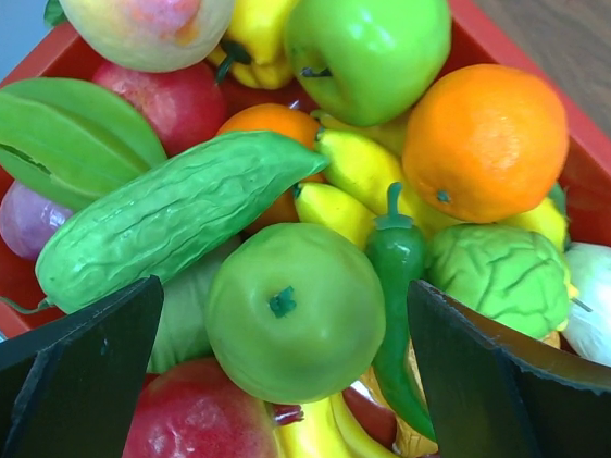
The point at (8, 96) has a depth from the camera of 183 millimeters.
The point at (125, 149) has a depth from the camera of 198 millimeters.
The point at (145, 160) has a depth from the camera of 205 millimeters.
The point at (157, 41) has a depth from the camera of 169 millimeters.
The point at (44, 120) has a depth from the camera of 185 millimeters.
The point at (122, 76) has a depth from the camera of 215 millimeters.
